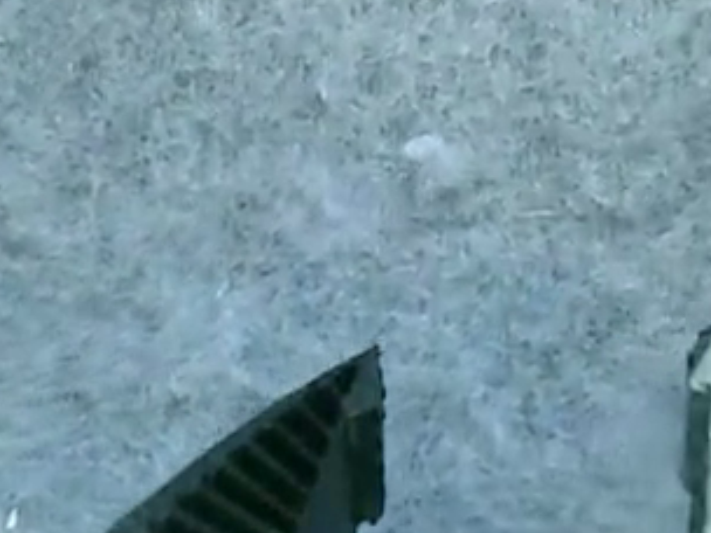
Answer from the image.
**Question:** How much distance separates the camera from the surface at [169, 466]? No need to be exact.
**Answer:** 16 cm

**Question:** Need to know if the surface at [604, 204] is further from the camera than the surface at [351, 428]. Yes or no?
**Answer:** yes

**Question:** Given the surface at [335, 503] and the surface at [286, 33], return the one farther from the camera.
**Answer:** the surface at [286, 33]

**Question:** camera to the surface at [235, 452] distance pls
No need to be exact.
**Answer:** 11 cm

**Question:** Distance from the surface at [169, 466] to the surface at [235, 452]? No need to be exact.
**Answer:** 5 cm

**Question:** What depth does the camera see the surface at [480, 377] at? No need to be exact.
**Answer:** 15 cm

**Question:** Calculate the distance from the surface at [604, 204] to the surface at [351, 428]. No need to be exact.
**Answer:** 5 cm

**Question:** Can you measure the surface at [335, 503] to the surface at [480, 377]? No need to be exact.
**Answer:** 4 cm

